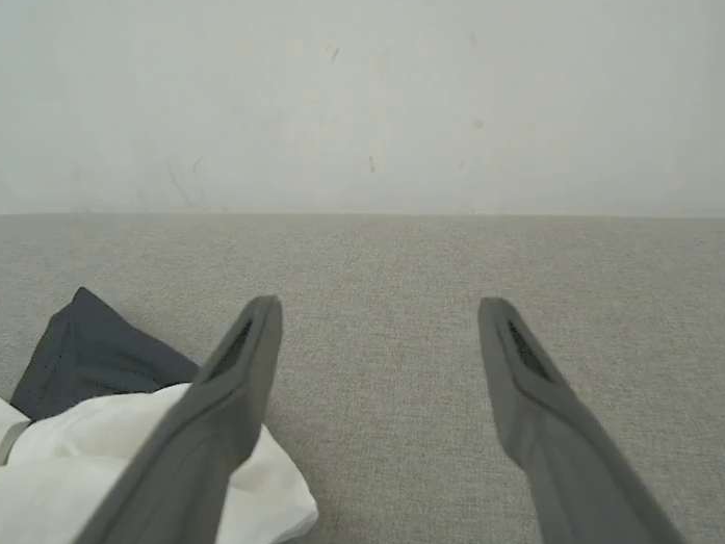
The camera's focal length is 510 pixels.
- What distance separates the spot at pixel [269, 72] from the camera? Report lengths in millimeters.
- 571mm
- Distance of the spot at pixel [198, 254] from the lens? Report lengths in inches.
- 17.2in
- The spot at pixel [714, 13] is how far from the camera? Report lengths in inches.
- 17.8in
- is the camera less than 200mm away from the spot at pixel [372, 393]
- No
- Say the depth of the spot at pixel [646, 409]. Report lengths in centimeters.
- 26.0cm
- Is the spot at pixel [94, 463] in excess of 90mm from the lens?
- Yes
